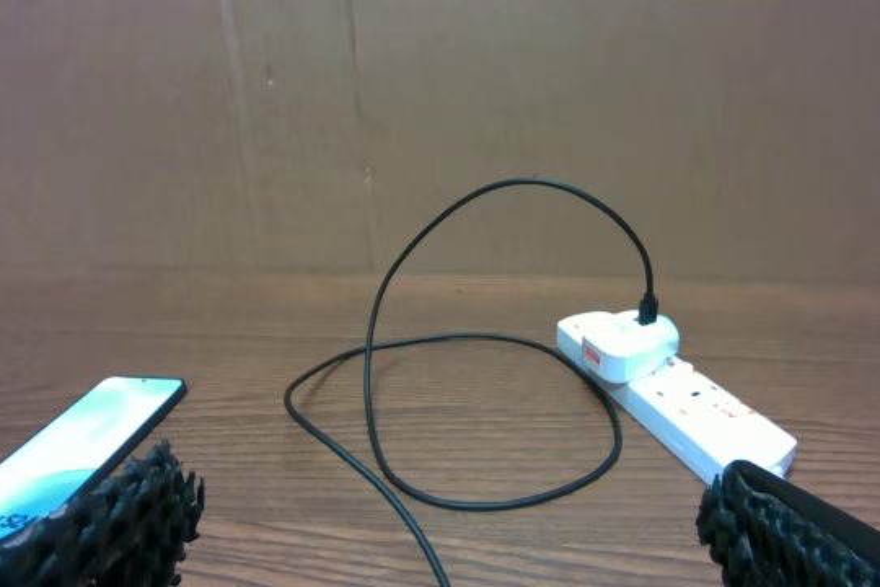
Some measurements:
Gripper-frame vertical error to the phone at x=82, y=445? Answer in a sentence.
For the arm to point straight at the phone at x=82, y=445, its up/down shift in the gripper's own frame is 18.1 centimeters down.
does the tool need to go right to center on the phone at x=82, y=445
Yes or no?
No.
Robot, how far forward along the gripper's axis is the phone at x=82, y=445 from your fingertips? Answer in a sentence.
Ignoring sideways offset, the phone at x=82, y=445 is ahead of the fingertips along the gripper's axis by 21.6 centimeters.
